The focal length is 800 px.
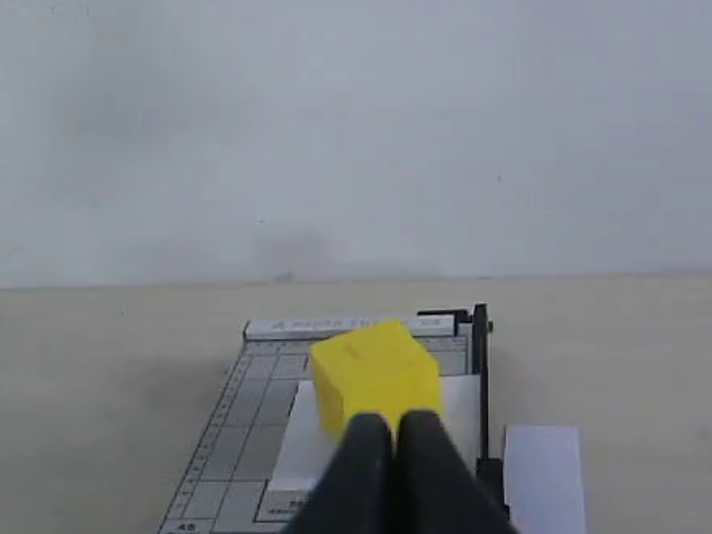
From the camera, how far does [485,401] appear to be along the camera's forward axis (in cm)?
51.7

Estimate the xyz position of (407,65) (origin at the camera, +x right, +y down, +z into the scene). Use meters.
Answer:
(0.043, -0.167, 0.658)

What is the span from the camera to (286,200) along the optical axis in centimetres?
74.4

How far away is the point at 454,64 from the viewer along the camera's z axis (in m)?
0.650

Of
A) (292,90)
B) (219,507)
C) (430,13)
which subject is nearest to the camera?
(219,507)

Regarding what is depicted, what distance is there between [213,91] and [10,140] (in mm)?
208

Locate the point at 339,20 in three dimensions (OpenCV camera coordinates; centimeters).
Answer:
(-1.3, -20.1, 65.0)

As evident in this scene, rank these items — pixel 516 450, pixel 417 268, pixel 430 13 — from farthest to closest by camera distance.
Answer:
1. pixel 417 268
2. pixel 430 13
3. pixel 516 450

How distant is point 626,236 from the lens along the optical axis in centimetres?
70.3

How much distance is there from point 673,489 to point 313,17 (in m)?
0.442

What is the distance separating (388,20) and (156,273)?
350 mm

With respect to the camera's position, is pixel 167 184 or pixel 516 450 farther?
pixel 167 184

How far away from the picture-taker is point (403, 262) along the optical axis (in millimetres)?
757

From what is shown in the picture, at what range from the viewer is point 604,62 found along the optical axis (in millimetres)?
629

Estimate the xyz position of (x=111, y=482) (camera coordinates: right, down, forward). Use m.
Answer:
(-0.166, 0.147, 0.559)

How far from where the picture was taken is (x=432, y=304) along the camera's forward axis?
2.367 ft

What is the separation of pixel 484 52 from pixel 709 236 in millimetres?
257

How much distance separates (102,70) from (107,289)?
0.230m

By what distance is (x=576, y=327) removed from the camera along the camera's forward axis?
0.658 meters

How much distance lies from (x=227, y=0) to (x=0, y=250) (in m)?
0.366

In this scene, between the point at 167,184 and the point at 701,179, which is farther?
the point at 167,184

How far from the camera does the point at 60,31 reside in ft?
2.294

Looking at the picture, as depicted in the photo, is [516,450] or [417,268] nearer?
[516,450]
